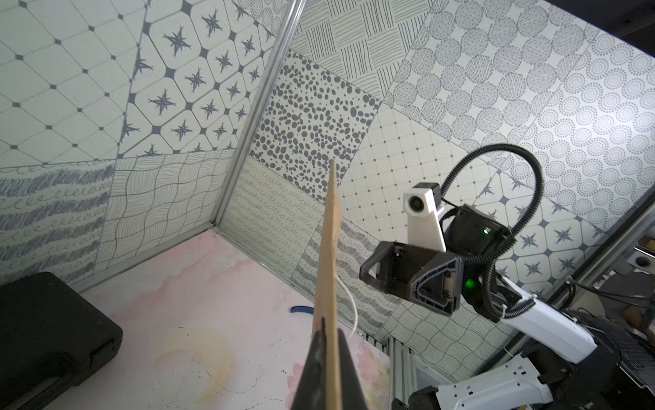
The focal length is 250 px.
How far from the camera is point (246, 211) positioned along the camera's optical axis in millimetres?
918

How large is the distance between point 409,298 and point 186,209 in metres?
0.71

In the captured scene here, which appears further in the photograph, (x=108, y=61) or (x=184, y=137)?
(x=184, y=137)

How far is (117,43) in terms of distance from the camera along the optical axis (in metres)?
0.38

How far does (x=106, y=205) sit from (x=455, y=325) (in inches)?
37.96

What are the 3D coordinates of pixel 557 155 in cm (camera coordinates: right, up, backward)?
(57.7, 11.7, -63.0)

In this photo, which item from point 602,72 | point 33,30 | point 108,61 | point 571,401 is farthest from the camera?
point 602,72

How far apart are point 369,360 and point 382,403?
104 millimetres

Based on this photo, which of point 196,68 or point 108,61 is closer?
point 108,61

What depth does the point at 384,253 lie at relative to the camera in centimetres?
32.7

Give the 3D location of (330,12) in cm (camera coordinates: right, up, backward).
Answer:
(0.9, 50.1, -69.7)

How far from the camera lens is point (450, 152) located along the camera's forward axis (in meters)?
0.69

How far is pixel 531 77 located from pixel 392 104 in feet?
1.07

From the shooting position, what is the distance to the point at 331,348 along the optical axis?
0.08 metres

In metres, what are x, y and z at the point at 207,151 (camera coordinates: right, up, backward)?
(-0.336, 0.140, -0.711)

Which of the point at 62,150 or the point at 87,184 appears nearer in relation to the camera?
the point at 62,150

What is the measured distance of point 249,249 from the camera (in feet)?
3.12

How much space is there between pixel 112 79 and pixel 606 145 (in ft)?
3.39

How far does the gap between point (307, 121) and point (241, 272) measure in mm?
477

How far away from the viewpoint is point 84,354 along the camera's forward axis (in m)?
0.39

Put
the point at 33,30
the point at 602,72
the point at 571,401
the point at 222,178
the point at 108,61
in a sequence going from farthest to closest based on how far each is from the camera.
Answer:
the point at 222,178, the point at 602,72, the point at 571,401, the point at 108,61, the point at 33,30

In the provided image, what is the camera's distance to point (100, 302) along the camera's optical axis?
516 mm

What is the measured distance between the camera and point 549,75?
23.34 inches
